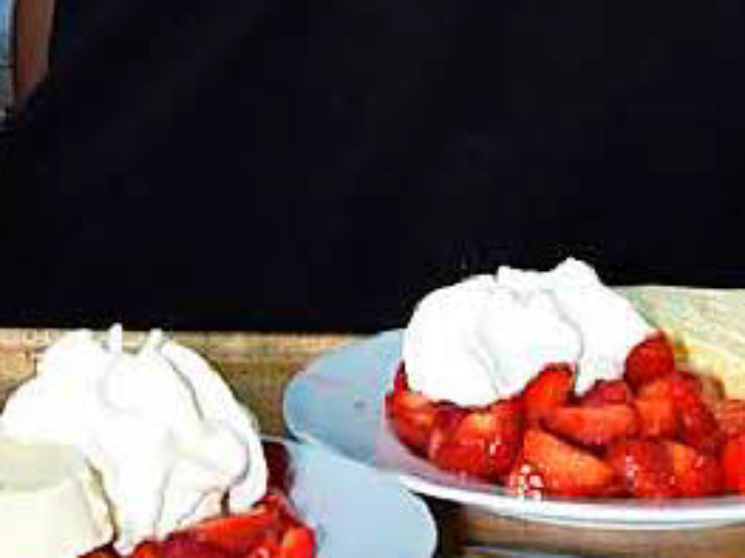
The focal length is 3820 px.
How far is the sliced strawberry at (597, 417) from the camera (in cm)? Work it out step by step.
Edge pixels: (546, 418), (638, 417)
Physical size ≈ 5.1 cm
Apparent size = √((638 − 546)² + (418 − 417)²) = 92 px
Depth = focal length × physical size / apparent size = 3820 × 5.1 / 92 = 211.8 cm
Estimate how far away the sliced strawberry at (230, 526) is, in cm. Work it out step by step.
Edge pixels: (193, 535), (278, 504)
Physical size ≈ 4.6 cm
Apparent size = √((278 − 193)² + (535 − 504)²) = 90 px
Depth = focal length × physical size / apparent size = 3820 × 4.6 / 90 = 195.2 cm
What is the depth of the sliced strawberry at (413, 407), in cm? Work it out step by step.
Edge pixels: (402, 360), (403, 449)
Physical size ≈ 5.0 cm
Apparent size = √((403 − 402)² + (449 − 360)²) = 89 px
Depth = focal length × physical size / apparent size = 3820 × 5.0 / 89 = 214.6 cm
